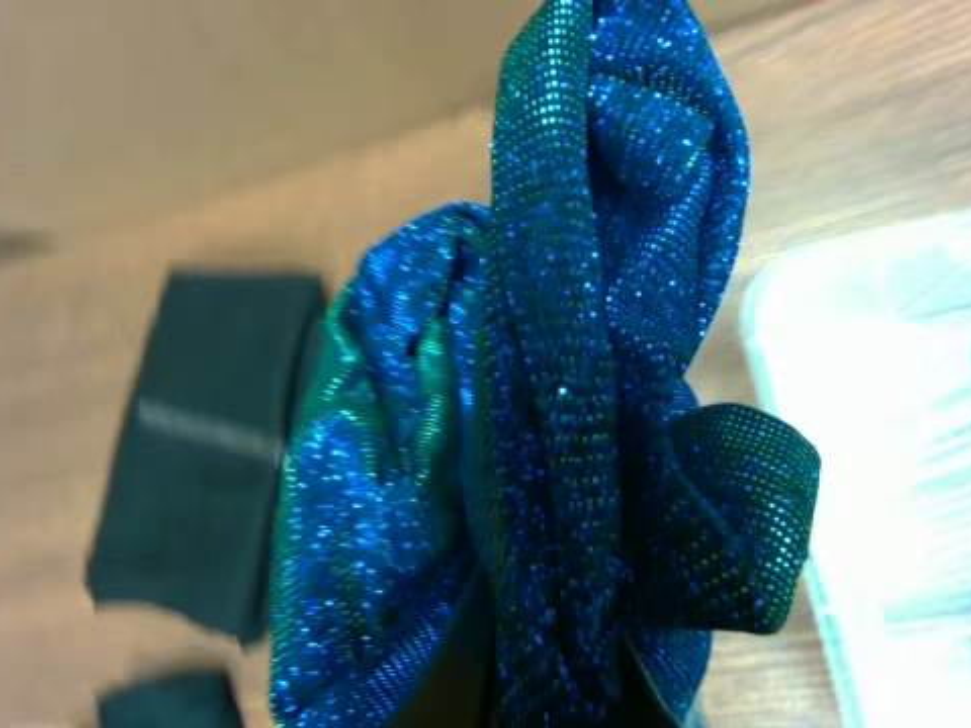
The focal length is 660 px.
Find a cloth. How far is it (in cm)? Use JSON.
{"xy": [179, 559], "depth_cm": 42.6}
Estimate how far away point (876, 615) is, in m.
0.36
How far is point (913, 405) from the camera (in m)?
0.37
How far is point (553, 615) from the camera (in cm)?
7.1
